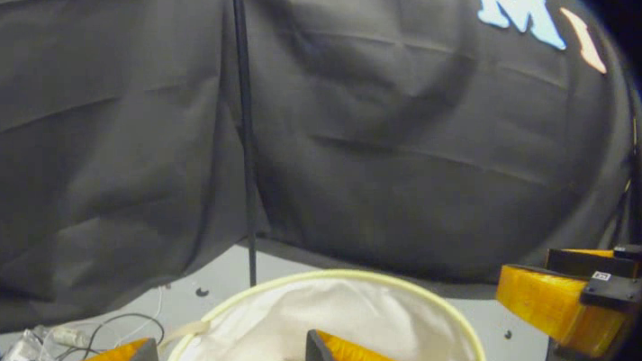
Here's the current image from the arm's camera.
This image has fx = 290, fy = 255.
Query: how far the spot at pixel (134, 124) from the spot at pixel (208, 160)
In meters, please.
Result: 0.320 m or so.
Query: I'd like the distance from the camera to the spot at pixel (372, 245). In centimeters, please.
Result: The spot at pixel (372, 245) sits about 108.6 cm away.
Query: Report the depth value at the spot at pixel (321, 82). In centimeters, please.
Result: It's 86.6 cm away.
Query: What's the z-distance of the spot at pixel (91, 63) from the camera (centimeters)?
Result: That's 52.9 cm.
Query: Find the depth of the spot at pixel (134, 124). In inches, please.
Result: The camera is 27.6 in from the spot at pixel (134, 124).
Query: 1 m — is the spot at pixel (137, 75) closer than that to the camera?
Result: yes
